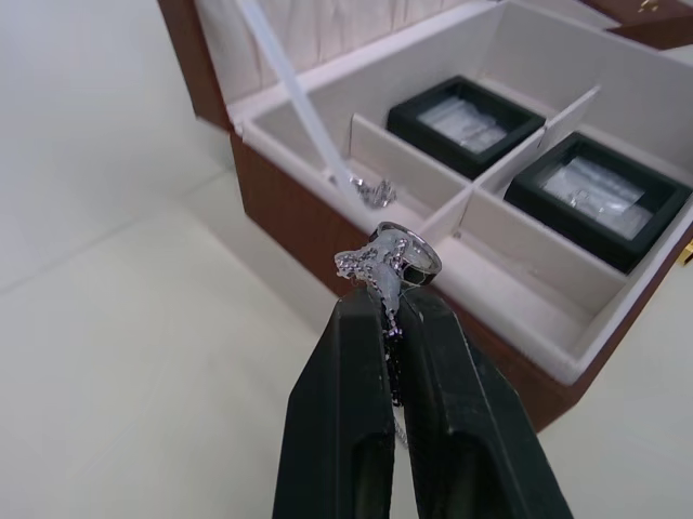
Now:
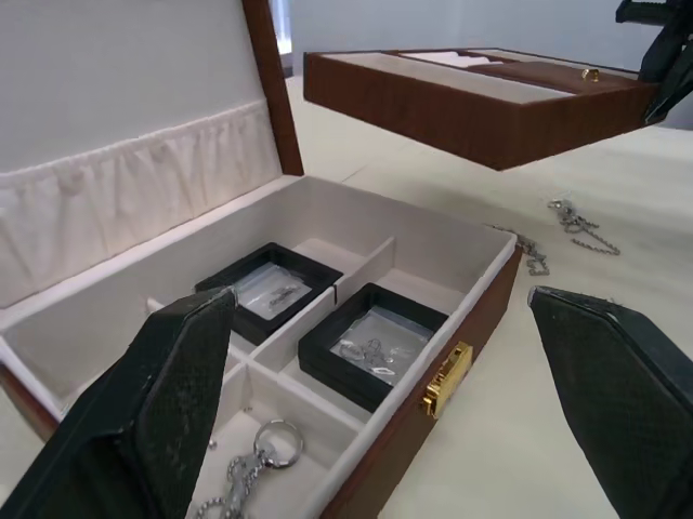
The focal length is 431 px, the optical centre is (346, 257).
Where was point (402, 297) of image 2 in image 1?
[612, 151]
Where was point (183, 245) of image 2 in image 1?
[392, 61]
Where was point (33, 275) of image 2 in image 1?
[262, 68]
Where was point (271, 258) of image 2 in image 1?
[456, 92]
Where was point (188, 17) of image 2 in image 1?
out of view
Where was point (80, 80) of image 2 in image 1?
out of view
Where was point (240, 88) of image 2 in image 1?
out of view
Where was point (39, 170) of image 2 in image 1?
out of view
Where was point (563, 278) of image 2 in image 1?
out of view
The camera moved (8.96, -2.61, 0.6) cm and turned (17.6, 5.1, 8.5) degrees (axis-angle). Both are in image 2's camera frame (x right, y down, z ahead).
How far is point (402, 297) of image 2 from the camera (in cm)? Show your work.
In image 1: (612, 151)
Lens distortion: small
Corrected for the turn = (612, 151) rotated by (-17.6, -5.1, -8.5) degrees = (546, 255)
Disparity in x = 546 - 402 = 144 px
Pixels from centre = 546 - 346 = 200 px
Depth = (focal length · move right - pixels from centre · move ahead) / disparity = (431 · 8.96 - 200 · 0.6) / 144 = (3861.76 - 120) / 144 = 3741.76 / 144 = 26.0 cm
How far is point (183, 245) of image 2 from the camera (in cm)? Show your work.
In image 1: (392, 61)
Lens distortion: small
Corrected for the turn = (392, 61) rotated by (-17.6, -5.1, -8.5) degrees = (334, 204)
Disparity in x = 334 - 183 = 151 px
Pixels from centre = 334 - 346 = -12 px
Depth = (focal length · move right - pixels from centre · move ahead) / disparity = (431 · 8.96 - (-12) · 0.6) / 151 = (3861.76 - (-7.2)) / 151 = 3868.96 / 151 = 25.6 cm
